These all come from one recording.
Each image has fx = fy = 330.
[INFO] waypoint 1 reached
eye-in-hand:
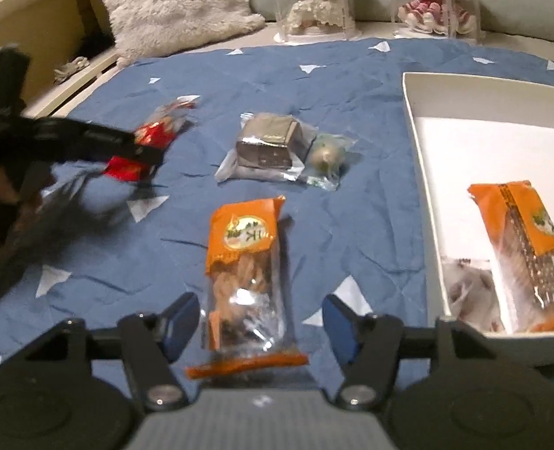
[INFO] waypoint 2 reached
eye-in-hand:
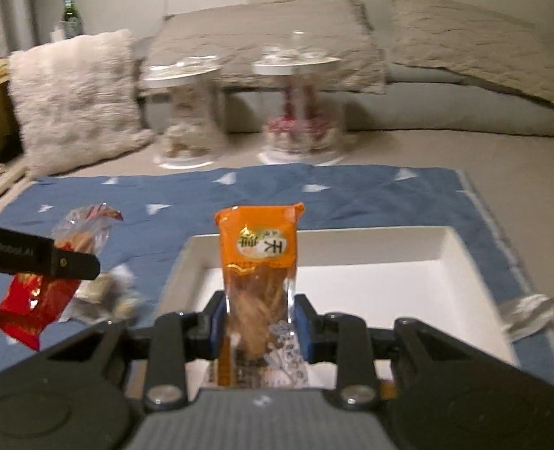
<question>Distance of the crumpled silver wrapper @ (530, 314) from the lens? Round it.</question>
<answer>28 centimeters</answer>
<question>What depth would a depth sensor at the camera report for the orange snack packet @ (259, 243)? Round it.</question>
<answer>14 centimeters</answer>
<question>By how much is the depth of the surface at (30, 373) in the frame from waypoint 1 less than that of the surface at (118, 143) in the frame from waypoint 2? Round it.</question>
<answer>70 centimeters</answer>
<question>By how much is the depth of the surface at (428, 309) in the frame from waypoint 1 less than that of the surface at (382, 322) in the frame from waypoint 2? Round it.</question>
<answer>15 centimeters</answer>
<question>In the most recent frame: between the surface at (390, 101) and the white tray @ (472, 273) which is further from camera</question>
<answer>the surface at (390, 101)</answer>
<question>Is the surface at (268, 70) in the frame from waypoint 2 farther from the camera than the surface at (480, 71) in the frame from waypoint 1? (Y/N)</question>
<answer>Y</answer>
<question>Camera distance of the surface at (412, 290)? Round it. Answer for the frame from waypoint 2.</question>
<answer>35 centimeters</answer>
